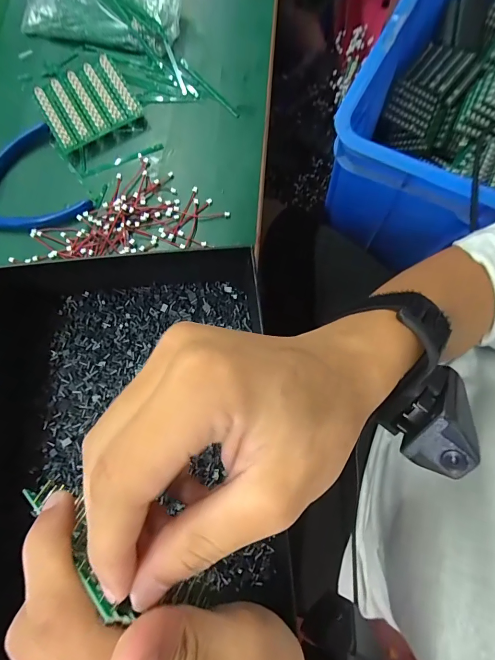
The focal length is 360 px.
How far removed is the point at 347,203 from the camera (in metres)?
0.508

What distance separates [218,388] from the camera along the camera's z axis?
4.04 inches

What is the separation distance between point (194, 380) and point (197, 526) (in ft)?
0.165

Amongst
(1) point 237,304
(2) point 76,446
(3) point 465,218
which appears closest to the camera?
(2) point 76,446

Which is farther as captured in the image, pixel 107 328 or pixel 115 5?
pixel 115 5

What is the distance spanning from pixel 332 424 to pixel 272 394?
2.9cm

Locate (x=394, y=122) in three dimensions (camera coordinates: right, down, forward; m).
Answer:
(0.242, -0.342, 0.587)

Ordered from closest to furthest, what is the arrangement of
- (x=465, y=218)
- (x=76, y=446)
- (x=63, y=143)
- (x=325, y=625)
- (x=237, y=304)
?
(x=325, y=625), (x=76, y=446), (x=237, y=304), (x=63, y=143), (x=465, y=218)

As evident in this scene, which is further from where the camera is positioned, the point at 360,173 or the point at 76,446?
the point at 360,173

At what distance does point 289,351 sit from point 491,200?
1.197 ft

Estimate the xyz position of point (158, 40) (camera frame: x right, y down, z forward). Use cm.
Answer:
(-9.2, -29.7, 36.5)

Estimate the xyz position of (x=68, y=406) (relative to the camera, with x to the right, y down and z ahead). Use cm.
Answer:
(-12.9, 5.5, 25.6)

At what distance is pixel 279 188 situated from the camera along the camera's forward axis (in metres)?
0.706

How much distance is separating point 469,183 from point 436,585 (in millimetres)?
363

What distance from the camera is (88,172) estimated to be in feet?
1.156

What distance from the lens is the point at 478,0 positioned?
612 millimetres

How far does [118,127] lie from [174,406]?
35.3cm

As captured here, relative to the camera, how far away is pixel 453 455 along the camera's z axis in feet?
0.557

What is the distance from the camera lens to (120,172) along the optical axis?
0.347m

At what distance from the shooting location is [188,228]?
1.088ft

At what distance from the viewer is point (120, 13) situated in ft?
1.197

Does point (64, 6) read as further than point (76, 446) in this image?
Yes

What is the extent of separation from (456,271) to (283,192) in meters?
0.514
